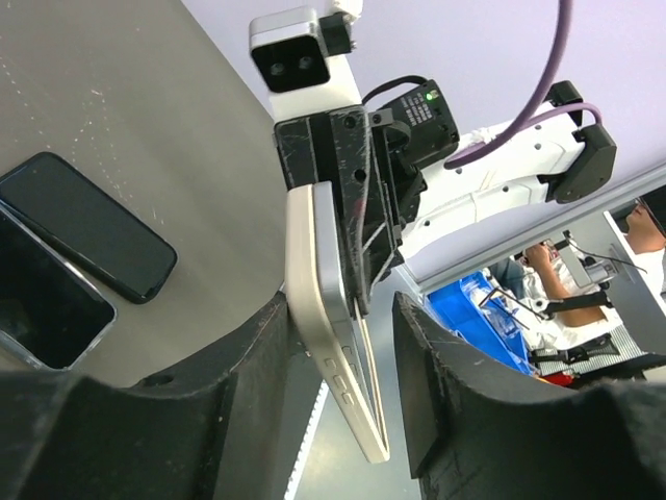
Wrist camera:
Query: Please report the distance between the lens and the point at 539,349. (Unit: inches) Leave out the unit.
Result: 66.7
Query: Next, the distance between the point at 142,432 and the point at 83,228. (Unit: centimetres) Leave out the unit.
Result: 38.3
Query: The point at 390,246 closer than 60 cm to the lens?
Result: yes
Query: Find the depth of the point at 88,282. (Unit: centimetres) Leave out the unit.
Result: 33.5
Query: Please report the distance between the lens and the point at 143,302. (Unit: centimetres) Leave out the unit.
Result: 37.2
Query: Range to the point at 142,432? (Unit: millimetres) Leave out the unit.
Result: 31
